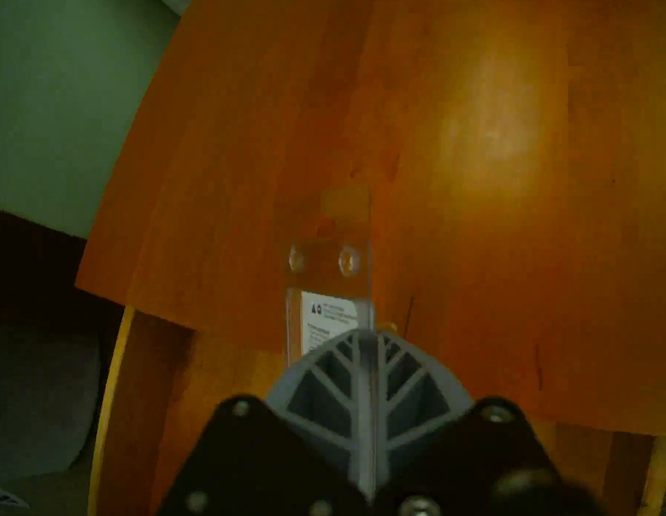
Which one is less deep in the scene, point <574, 272> or point <130, 108>?
Answer: Point <574, 272>.
Depth of point <434, 83> from the viewer in centimetres?
Answer: ~24.3 cm.
For my depth test, please say which of point <566, 261> and point <104, 29> is the farther object.
Answer: Point <104, 29>.
Determine the distance from point <434, 83> to point <566, 261>. In centimetres, please.
Answer: ~15.4 cm.
Range to point <595, 150> in centimetres?
Answer: ~18.8 cm.
Estimate depth: point <92, 163>. In centimetres, please.
Answer: ~70.5 cm.
What's the straight distance from point <130, 108> over to point <92, 163> in centimetres?
Answer: ~15.1 cm.
